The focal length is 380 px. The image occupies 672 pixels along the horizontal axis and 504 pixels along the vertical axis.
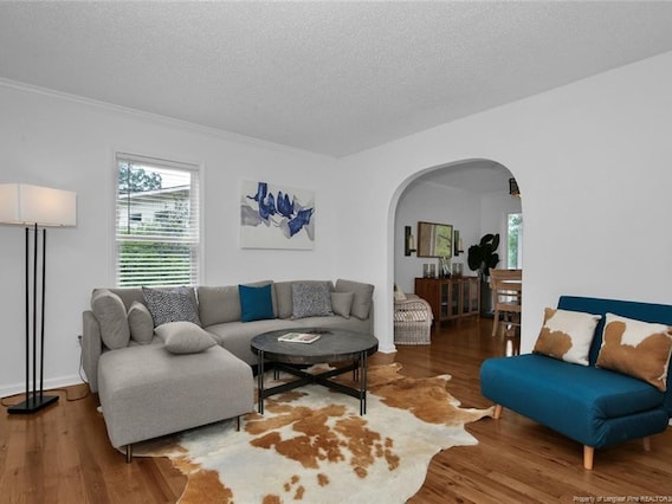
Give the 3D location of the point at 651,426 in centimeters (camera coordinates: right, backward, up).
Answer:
(186, -232, -103)

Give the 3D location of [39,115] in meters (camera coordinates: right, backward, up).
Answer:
(-2.68, -3.34, 1.24)

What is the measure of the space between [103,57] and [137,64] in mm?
230

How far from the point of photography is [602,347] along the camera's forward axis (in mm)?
2606

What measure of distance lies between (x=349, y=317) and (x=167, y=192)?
101 inches

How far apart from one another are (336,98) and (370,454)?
2953mm

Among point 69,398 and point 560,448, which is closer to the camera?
point 560,448

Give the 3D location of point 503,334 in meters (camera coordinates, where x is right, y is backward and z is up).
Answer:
(2.55, -5.93, -1.26)

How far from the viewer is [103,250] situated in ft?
12.0

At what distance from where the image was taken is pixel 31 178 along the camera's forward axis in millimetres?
3299

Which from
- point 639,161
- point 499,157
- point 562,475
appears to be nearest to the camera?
point 562,475

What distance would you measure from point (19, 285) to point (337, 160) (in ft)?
13.5

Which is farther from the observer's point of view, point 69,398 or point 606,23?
point 69,398

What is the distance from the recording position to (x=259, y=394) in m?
2.90

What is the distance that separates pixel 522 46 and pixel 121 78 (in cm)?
312

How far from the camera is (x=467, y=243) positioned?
27.4 ft

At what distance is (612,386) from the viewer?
2.28 metres

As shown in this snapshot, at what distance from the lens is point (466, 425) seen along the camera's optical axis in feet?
9.08

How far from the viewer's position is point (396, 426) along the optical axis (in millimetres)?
2704

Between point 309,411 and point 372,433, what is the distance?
57 cm

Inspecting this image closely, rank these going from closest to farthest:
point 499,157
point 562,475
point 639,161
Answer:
1. point 562,475
2. point 639,161
3. point 499,157

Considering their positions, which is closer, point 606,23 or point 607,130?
point 606,23

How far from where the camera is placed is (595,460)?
234 cm
